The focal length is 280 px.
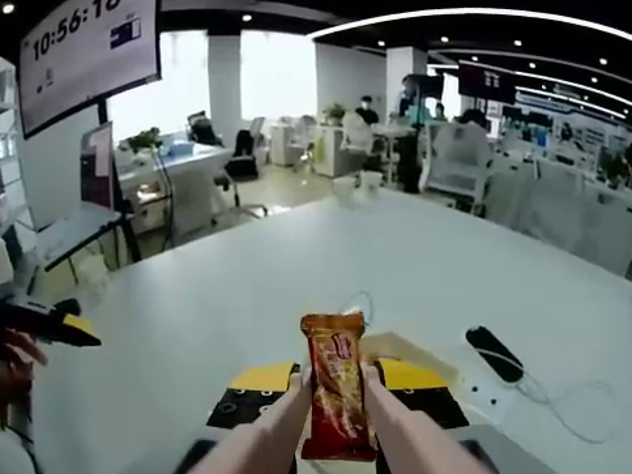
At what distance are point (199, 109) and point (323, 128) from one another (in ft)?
7.23

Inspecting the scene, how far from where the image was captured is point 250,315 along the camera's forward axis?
0.44 metres

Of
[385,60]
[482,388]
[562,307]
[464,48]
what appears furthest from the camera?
[385,60]

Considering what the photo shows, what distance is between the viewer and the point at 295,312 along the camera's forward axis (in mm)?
448

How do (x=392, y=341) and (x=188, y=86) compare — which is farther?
(x=188, y=86)

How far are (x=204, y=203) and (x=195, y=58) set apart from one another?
304.3 centimetres

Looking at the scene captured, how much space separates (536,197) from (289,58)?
5330mm

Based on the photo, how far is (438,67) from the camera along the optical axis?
5.07 meters

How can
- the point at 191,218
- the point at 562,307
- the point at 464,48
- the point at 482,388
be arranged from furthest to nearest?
the point at 464,48
the point at 191,218
the point at 562,307
the point at 482,388

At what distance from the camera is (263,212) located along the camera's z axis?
2.79m

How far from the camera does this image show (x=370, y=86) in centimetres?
570.3

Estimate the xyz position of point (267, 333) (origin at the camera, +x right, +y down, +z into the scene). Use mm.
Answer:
(-77, 149, 405)

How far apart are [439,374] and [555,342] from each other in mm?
245

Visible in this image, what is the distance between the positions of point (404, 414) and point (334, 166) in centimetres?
389.0

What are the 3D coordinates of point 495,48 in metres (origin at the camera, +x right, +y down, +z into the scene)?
(3.253, -3.528, 3.431)

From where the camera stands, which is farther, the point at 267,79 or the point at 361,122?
the point at 267,79

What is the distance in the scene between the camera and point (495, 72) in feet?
6.04

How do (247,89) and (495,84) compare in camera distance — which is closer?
(495,84)

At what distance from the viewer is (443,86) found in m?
2.91

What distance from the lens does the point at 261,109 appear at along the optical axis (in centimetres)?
474.0

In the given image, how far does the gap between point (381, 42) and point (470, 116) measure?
4639 millimetres

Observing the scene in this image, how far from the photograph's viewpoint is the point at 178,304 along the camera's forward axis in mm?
462

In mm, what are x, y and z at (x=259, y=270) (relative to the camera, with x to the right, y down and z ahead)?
(-117, 70, 559)
